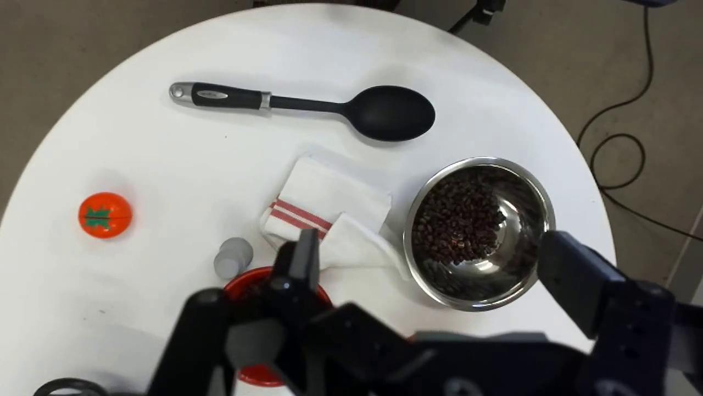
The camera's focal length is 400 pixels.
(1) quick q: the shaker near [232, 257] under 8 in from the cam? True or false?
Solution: False.
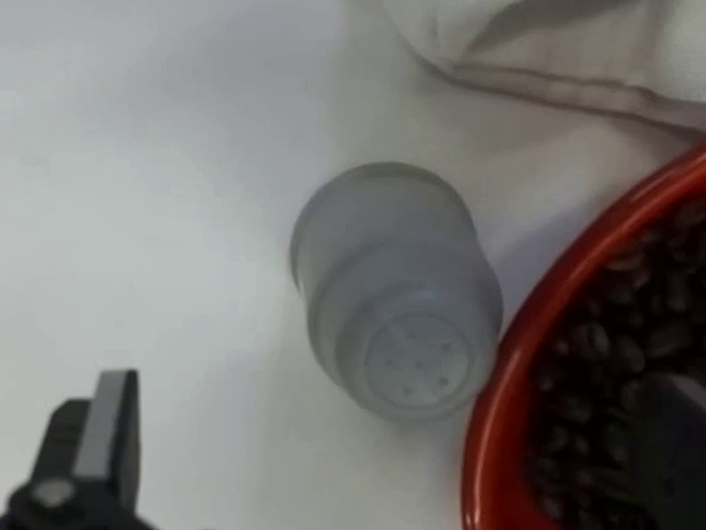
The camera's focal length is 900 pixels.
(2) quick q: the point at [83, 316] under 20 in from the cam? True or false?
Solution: True.
